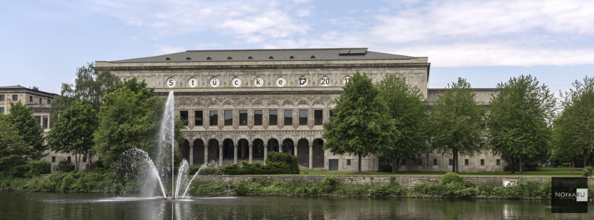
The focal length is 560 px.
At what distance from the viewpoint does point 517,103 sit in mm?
55219

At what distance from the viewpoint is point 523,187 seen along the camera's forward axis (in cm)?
4331

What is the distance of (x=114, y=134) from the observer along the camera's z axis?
52.4 m

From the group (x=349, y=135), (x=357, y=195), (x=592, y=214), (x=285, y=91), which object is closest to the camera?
(x=592, y=214)

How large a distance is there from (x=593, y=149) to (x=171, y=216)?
144 feet

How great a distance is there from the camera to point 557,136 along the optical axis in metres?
58.9

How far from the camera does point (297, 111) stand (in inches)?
2972

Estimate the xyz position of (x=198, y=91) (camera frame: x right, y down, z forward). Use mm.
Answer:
(-13436, -2478, 76000)

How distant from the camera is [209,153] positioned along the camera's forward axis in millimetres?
78500

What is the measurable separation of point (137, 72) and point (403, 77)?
3690 cm

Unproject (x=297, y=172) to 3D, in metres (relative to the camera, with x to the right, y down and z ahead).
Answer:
(0.07, 6.38, 56.56)

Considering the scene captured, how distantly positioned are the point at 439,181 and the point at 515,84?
57.4 ft

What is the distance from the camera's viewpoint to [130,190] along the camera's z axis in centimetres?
5081

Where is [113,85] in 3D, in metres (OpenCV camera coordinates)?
(-21.52, -2.86, 65.25)

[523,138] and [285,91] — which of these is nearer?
[523,138]

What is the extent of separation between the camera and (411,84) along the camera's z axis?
75.2m

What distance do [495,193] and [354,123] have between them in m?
15.3

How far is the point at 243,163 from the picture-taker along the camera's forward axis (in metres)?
53.2

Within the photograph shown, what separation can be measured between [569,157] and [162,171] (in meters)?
43.6

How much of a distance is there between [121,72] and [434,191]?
166 ft

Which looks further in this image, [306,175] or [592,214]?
[306,175]

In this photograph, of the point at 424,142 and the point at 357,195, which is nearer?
the point at 357,195

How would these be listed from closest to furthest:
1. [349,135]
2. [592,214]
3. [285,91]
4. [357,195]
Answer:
[592,214]
[357,195]
[349,135]
[285,91]
